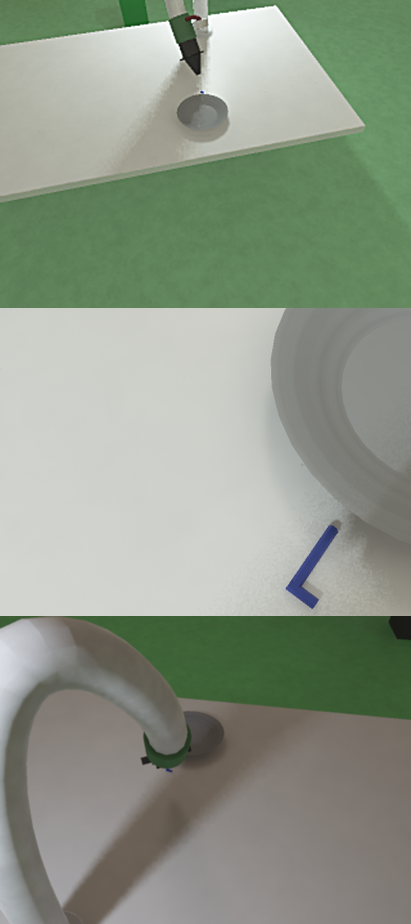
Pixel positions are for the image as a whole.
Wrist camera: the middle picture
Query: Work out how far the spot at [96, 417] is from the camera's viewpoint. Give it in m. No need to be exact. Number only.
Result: 0.24
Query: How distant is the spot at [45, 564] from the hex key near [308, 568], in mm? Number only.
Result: 105
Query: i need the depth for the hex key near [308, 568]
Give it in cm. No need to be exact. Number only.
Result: 20
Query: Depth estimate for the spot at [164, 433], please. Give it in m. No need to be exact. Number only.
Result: 0.23
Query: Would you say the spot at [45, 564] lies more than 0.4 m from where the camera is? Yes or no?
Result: No
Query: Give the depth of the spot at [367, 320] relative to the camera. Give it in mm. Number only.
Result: 248
